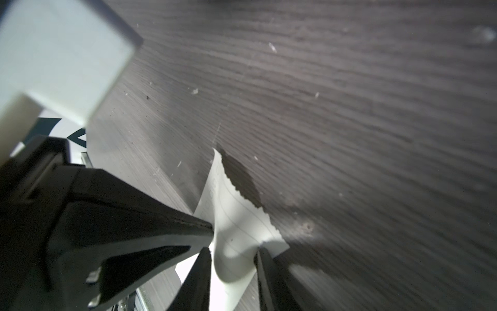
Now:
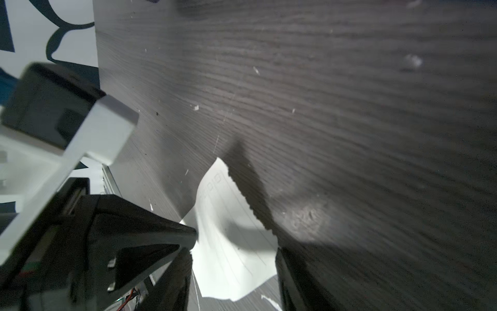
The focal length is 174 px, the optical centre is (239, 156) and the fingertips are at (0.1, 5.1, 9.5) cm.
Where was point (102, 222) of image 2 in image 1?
[78, 216]
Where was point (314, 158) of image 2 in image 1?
[340, 151]
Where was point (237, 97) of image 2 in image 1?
[246, 78]
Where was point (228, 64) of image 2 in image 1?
[238, 40]
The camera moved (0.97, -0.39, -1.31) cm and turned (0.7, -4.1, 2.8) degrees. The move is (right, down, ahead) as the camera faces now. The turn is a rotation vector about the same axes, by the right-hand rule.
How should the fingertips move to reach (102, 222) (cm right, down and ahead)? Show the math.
Same point in image 1: (78, 216)
Lens distortion: small
Without the rotation = (78, 216) rotated by (-0.7, 4.1, -2.8) degrees = (102, 222)
Disparity in x = 102 - 102 = 0 px, too small to triangulate
Depth ≈ 11.9 cm
Right of the camera ≈ -9.3 cm
Down from the camera ≈ 4.2 cm
Offset = (right, down, depth) - fingertips = (-9.3, 4.2, 11.9) - (0.1, 5.1, 9.5) = (-9.4, -0.9, 2.4) cm
Between the fingers? no
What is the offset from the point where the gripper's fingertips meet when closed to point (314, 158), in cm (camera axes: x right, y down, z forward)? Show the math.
Same point in image 1: (340, 151)
Lens distortion: small
Without the rotation = (340, 151) rotated by (-0.7, 4.1, -2.8) degrees = (357, 147)
Disparity in x = 357 - 314 = 43 px
Pixels from centre = 357 - 239 = 118 px
Depth = (focal length * move right - pixels from centre * move ahead) / disparity = (174 * 0.97 - 118 * (-1.31)) / 43 = (168.78 - (-154.58)) / 43 = 323.36 / 43 = 7.5 cm
Right of the camera = (x - centre x) * depth / focal length = (314 - 239) * 7.5 / 174 = 3.2 cm
Down from the camera = (y - centre y) * depth / focal length = (158 - 156) * 7.5 / 174 = 0.1 cm
Offset = (right, down, depth) - fingertips = (3.2, 0.1, 7.5) - (0.1, 5.1, 9.5) = (3.1, -5.0, -2.0) cm
Between the fingers? no
